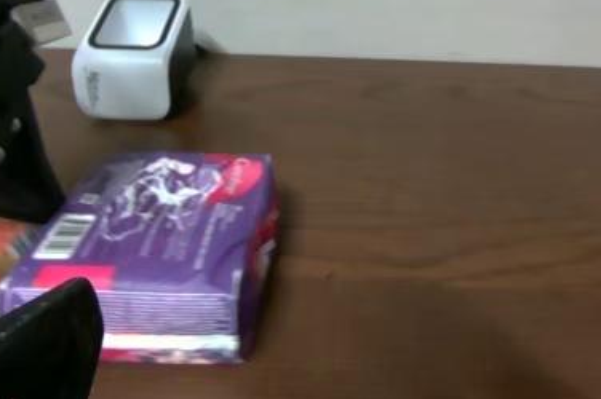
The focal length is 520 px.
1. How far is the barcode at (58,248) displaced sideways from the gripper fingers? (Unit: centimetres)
The lateral shift required before the jaws line up with the barcode at (58,248) is 14.9 cm left.
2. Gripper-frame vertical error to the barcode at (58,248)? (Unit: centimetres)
In the tool frame, the vertical correction needed to align with the barcode at (58,248) is 8.9 cm down.
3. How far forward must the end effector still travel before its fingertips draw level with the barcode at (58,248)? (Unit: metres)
The remaining forward travel before the fingers are even with the barcode at (58,248) is 0.138 m.
